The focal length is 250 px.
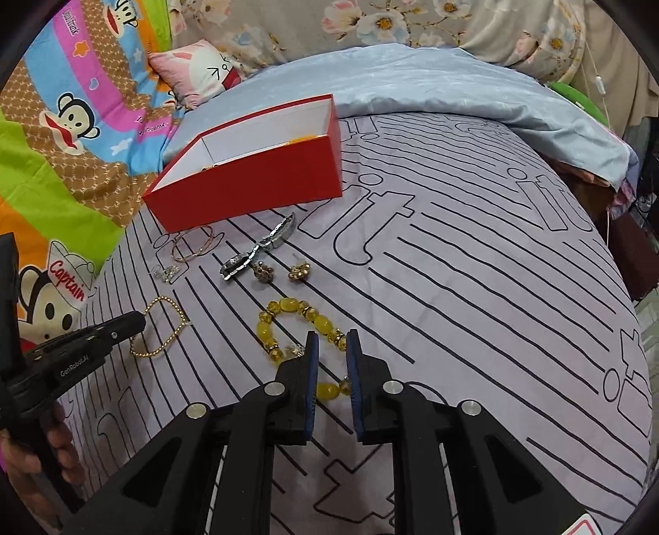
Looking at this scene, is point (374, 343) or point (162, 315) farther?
point (162, 315)

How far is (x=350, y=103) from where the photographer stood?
35.6 cm

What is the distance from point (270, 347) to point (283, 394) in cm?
9.8

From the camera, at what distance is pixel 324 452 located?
11.9cm

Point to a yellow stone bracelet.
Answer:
[288,319]

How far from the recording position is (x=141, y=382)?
0.165 m

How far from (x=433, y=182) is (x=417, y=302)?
0.141 meters

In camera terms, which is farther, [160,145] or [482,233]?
[160,145]

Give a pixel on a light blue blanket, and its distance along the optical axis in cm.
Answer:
(412, 78), 42.2 cm

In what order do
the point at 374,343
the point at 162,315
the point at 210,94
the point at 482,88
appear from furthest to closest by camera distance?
the point at 210,94
the point at 482,88
the point at 162,315
the point at 374,343

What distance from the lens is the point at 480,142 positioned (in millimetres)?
271

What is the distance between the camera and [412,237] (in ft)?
0.645

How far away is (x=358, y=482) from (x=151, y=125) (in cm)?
85.9

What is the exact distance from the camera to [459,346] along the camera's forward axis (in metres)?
0.140

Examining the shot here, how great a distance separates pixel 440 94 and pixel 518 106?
15.9cm

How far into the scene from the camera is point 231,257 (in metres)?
0.227

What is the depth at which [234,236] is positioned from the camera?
244 mm

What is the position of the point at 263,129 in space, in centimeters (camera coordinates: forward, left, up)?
(34.0, 10.4, 23.0)

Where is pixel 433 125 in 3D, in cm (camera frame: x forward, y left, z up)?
(31.6, -15.6, 23.1)
